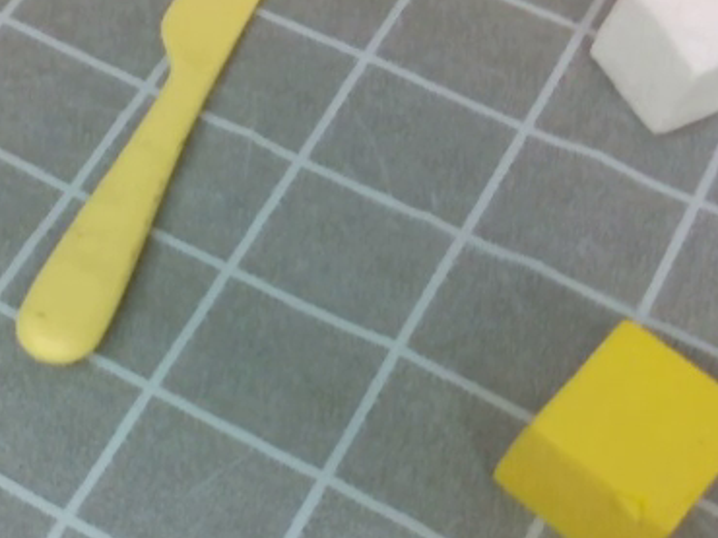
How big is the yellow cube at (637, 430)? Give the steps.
Physical size: about 4.5 cm
Endpoints: (559, 528), (692, 363)
Apparent size = sqrt((692 - 559)^2 + (528 - 363)^2) = 212 px
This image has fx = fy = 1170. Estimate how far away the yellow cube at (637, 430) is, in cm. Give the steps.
Distance from the camera = focal length * physical size / apparent size = 1170 * 4.5 / 212 = 24.8 cm
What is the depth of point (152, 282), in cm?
29.3
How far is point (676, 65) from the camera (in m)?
0.293
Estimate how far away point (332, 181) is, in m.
0.305
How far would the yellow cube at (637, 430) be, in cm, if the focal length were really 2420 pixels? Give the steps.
Distance from the camera = focal length * physical size / apparent size = 2420 * 4.5 / 212 = 51.4 cm
